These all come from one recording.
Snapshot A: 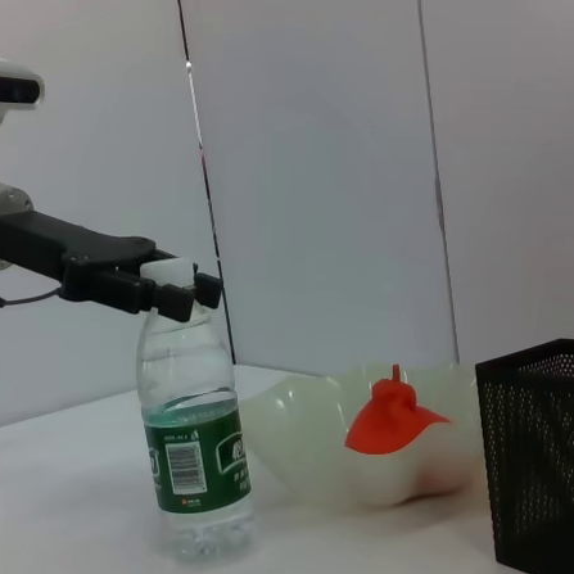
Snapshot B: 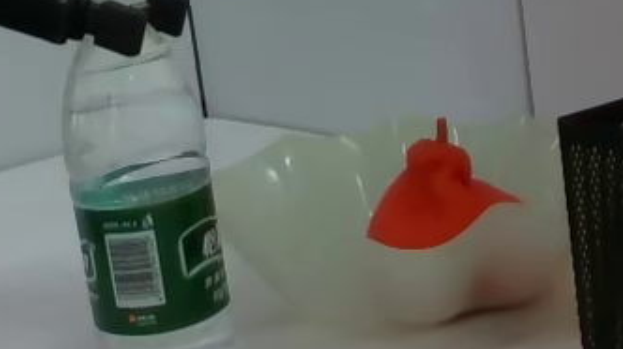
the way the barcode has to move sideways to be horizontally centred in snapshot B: right.
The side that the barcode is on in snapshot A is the left.
